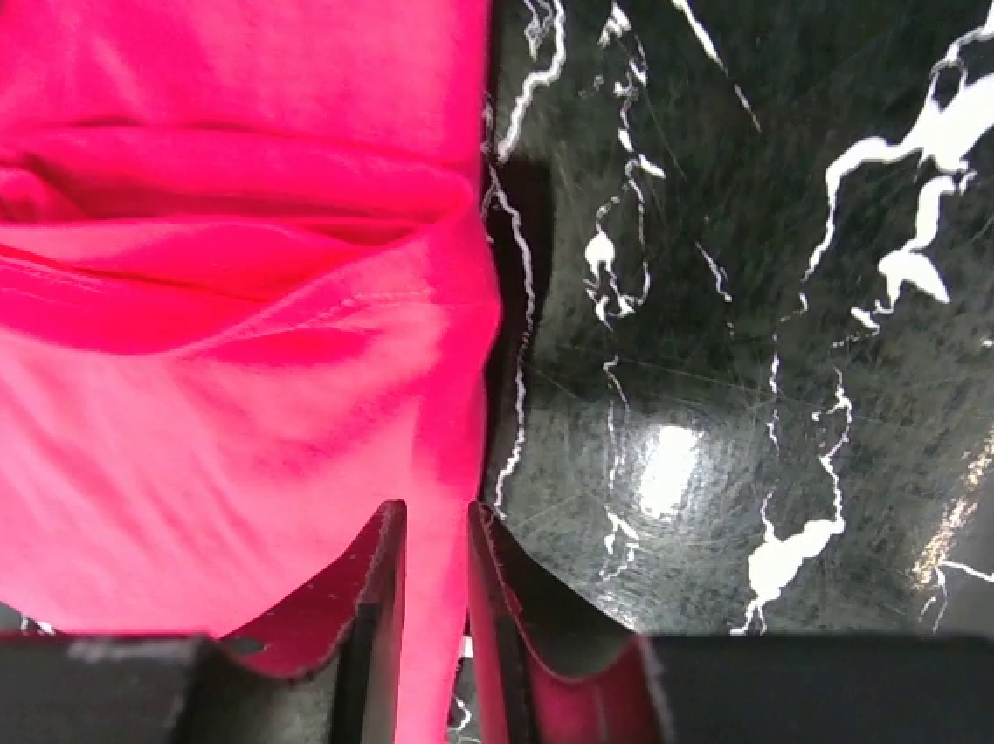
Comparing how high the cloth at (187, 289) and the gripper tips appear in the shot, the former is higher.
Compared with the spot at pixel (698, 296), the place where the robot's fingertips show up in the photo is lower.
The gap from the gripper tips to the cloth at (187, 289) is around 7.9 cm.
